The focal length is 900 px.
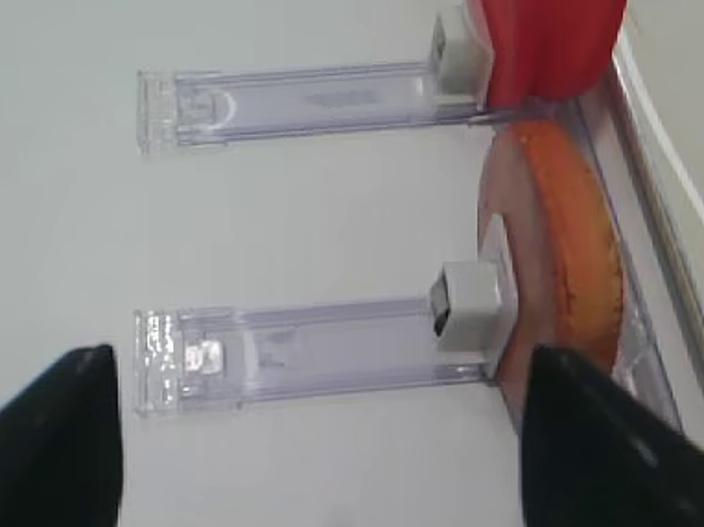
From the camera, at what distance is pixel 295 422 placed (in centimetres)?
32.5

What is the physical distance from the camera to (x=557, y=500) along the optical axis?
10.8 centimetres

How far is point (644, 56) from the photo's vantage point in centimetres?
40.5

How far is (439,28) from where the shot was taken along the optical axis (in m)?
0.36

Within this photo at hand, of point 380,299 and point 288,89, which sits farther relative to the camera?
point 288,89

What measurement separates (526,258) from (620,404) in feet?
0.57

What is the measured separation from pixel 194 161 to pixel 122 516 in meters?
0.14

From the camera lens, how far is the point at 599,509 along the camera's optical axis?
0.10 metres

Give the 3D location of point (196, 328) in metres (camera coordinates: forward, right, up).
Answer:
(0.339, -0.058, -0.024)

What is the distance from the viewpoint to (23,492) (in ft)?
0.29

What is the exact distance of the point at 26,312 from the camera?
0.34 meters

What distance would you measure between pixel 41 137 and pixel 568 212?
0.23 metres

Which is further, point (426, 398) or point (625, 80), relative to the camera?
point (625, 80)

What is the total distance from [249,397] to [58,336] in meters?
0.08

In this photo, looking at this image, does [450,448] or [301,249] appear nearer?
[450,448]

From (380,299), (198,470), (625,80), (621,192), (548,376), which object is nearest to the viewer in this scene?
(548,376)

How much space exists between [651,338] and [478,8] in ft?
0.46

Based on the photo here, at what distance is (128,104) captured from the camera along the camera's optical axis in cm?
38.4

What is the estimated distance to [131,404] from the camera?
325mm

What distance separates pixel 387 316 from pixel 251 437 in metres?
0.07

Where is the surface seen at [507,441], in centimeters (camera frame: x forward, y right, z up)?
(32.5, 5.4, -6.1)

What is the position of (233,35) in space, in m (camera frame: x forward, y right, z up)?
(0.404, -0.054, 0.104)

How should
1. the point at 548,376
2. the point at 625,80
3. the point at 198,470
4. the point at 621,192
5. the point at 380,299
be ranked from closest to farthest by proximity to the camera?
the point at 548,376
the point at 198,470
the point at 380,299
the point at 621,192
the point at 625,80
